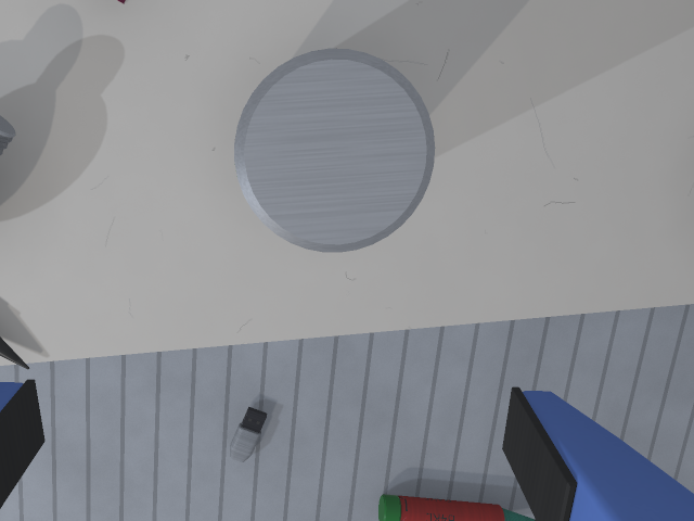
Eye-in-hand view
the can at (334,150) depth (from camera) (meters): 0.214
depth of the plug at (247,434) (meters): 0.350
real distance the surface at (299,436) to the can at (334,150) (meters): 0.212
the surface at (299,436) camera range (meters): 0.363
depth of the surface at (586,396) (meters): 0.376
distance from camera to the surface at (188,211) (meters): 0.322
